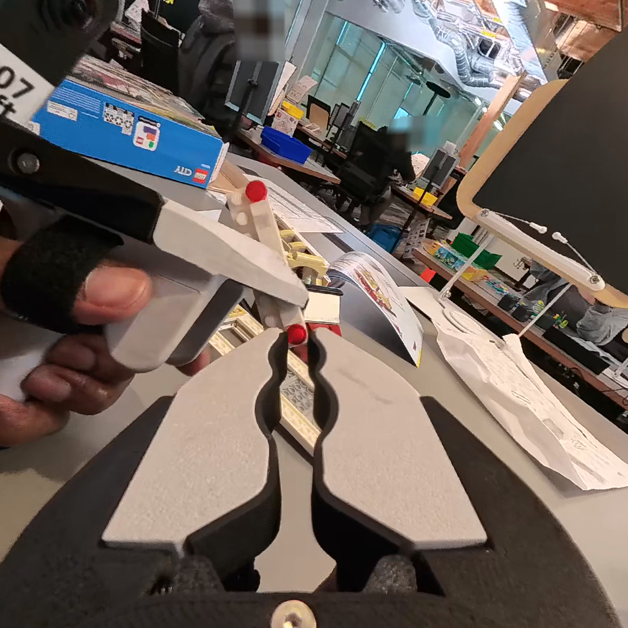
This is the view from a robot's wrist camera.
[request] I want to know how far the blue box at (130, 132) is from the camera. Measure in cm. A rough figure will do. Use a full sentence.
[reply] The range from the camera to the blue box at (130, 132) is 51 cm.
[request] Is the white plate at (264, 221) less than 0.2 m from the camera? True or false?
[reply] True
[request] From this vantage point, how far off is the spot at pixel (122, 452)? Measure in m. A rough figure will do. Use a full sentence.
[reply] The depth of the spot at pixel (122, 452) is 0.08 m.
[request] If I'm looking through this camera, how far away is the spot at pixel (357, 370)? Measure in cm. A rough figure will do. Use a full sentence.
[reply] The camera is separated from the spot at pixel (357, 370) by 10 cm.
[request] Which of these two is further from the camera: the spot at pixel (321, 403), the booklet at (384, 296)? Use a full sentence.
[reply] Comparing the spot at pixel (321, 403) with the booklet at (384, 296), the object at greater depth is the booklet at (384, 296).
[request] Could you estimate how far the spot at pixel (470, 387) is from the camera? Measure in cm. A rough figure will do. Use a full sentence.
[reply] The spot at pixel (470, 387) appears at a camera distance of 46 cm.
